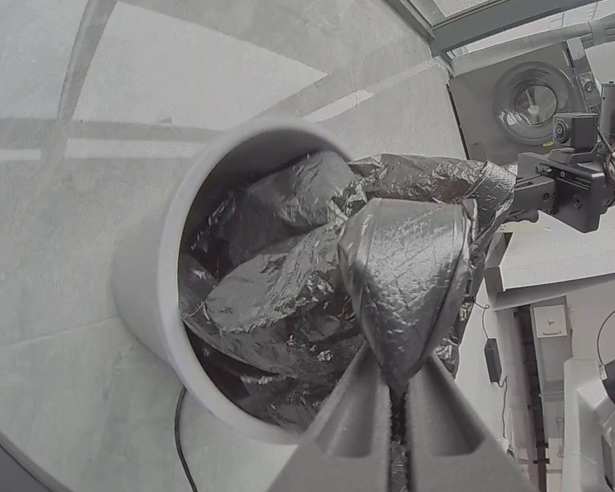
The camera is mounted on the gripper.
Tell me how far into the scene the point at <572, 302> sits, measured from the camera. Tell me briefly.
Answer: The estimated depth of the point at <572, 302> from the camera is 1622 millimetres.
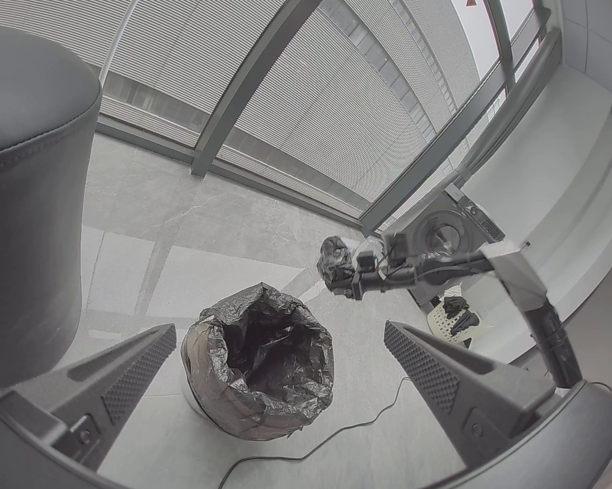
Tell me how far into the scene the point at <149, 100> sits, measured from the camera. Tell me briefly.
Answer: The estimated depth of the point at <149, 100> from the camera is 630 millimetres.
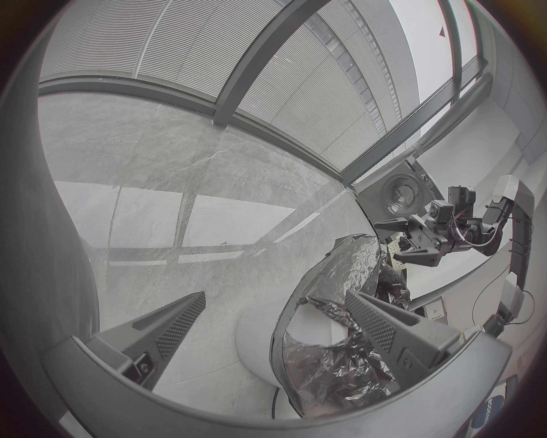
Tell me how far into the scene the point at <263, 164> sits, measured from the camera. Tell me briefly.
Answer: The estimated depth of the point at <263, 164> from the camera is 622 millimetres.
